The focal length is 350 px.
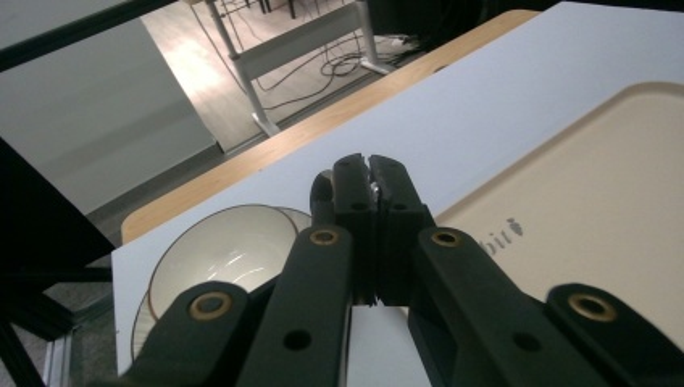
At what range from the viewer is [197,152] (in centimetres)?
176.6

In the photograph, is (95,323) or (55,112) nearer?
(95,323)

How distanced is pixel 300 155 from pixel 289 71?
215.6 centimetres

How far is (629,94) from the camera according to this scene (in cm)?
37.9

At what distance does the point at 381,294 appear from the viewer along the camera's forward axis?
9.2cm

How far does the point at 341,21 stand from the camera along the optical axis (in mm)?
1901

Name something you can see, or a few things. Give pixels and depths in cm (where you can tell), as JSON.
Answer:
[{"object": "wooden strip", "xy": [323, 128]}, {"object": "bowl", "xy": [218, 258], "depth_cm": 29.7}, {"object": "tray", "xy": [596, 200], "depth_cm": 29.8}]

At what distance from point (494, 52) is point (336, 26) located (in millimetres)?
1554

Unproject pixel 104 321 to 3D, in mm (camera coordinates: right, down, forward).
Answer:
(-831, 447, 1211)

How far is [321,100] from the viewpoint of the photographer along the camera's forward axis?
6.625 feet

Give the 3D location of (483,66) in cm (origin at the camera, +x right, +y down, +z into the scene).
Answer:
(20.7, -18.6, 51.2)

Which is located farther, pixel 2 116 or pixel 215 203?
pixel 2 116

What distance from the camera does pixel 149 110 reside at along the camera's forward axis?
1560mm

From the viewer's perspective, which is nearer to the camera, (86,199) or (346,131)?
(346,131)

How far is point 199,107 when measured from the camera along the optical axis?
2.371 metres

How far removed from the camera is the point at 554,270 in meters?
0.264

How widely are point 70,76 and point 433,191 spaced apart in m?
1.591

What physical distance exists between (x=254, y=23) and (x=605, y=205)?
3.747 meters
